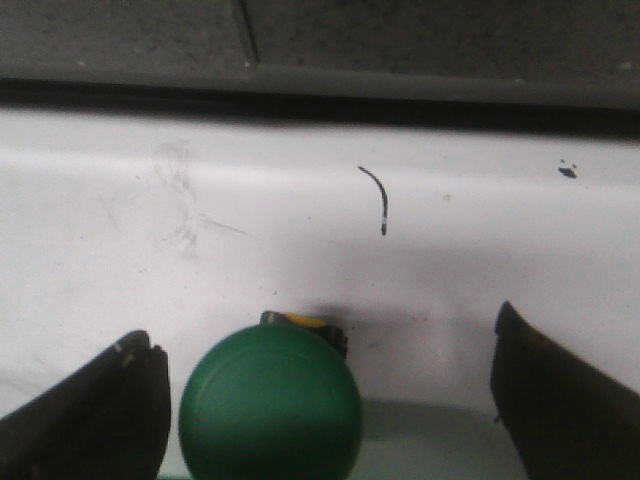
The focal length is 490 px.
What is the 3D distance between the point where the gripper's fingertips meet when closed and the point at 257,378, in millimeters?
22

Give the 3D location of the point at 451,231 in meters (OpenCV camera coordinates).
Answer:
(0.050, 0.001, 0.184)

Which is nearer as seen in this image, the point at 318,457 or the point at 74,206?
the point at 318,457

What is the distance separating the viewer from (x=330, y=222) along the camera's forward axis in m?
0.185

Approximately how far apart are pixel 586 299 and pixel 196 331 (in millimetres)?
141

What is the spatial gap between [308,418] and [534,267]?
0.387 ft

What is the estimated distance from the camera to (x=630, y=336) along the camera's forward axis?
176 millimetres

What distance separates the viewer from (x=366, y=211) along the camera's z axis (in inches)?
7.30

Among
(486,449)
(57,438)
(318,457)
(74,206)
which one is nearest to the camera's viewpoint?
(57,438)

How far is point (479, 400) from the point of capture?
0.171 meters

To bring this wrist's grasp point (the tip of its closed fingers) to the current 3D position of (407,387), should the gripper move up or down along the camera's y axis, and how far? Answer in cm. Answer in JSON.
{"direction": "down", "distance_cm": 2.4}

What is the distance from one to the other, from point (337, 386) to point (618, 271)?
0.437 feet

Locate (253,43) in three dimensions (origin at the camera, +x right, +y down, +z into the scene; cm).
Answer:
(-1.6, -4.6, 12.3)

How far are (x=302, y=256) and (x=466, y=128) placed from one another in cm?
8.0

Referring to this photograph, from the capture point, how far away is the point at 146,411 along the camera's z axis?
10.5 cm

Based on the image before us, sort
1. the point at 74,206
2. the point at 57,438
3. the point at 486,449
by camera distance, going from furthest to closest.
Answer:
the point at 74,206
the point at 486,449
the point at 57,438

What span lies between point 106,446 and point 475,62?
0.386 ft

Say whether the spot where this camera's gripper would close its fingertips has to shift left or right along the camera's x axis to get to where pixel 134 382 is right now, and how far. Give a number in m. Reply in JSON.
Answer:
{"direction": "left", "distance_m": 0.039}

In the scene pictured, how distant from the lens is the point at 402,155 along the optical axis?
0.189 m

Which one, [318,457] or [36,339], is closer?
[318,457]

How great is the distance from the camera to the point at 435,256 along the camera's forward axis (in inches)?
7.17

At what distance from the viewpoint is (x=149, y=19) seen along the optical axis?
0.377 ft

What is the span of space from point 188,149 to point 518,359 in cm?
14.0

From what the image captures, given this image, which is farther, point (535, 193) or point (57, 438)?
point (535, 193)

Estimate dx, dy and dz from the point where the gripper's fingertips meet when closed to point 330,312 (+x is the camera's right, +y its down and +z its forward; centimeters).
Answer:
(0.2, -0.1, 6.2)

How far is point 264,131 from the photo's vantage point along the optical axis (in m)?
0.192

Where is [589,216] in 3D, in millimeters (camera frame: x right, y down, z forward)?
(101, -4, 184)
